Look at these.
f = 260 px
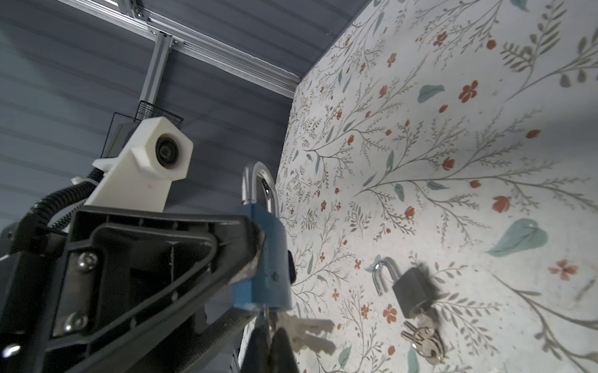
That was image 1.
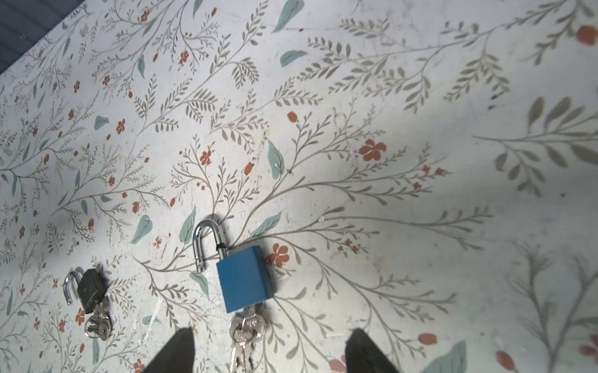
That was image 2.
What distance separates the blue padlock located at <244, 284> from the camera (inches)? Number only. 7
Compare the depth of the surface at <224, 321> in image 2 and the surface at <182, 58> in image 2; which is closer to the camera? surface at <224, 321> in image 2
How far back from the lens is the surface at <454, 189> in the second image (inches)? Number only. 6
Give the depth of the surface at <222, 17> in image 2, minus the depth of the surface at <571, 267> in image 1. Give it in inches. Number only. 4
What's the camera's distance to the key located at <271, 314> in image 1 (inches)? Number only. 4
